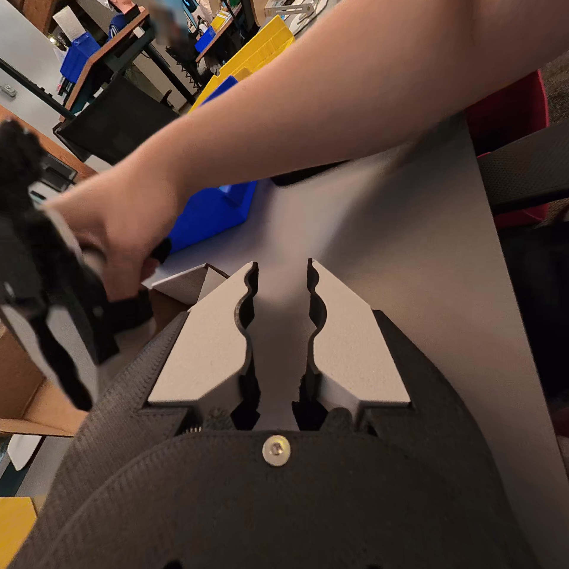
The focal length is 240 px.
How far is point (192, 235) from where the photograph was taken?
0.37 meters

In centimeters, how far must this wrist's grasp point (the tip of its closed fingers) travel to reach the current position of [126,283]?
10.8

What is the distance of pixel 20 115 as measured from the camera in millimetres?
3523

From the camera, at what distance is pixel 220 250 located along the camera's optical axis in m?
0.34

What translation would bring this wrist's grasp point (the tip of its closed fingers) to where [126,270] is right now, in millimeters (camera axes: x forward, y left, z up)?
(9, 106, -5)

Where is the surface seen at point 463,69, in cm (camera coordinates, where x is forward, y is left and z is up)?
(14.5, -10.9, 13.1)

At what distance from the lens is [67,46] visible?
5.363ft

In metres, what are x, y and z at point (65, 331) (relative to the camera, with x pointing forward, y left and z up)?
(0.140, 0.129, -0.028)

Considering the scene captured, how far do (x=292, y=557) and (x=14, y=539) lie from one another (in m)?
0.40

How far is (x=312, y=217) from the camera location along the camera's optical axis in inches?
9.80

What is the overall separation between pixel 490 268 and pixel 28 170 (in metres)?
0.26

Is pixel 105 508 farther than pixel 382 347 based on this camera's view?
No

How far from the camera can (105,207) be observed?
6.15 inches

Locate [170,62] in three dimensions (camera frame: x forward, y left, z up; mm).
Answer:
(4143, 1978, 3855)

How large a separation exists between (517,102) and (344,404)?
1.12m

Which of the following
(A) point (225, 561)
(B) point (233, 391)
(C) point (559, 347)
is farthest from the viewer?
(C) point (559, 347)

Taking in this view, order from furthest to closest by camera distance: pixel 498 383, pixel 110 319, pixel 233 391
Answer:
pixel 110 319
pixel 498 383
pixel 233 391

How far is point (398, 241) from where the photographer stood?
0.18 m

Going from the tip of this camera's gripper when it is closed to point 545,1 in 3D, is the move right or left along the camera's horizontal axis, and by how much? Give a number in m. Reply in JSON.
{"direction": "right", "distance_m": 0.128}

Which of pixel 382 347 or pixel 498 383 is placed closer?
pixel 382 347

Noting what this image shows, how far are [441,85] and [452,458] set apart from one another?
7.87 inches

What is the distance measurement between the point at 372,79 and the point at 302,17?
3.464ft

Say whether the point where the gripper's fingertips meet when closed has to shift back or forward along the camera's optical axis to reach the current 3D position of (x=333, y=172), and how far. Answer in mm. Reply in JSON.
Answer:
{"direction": "forward", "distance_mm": 113}

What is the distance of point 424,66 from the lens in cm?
14.2

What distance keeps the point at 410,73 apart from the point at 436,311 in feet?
0.47

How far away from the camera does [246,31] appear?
350.6 cm
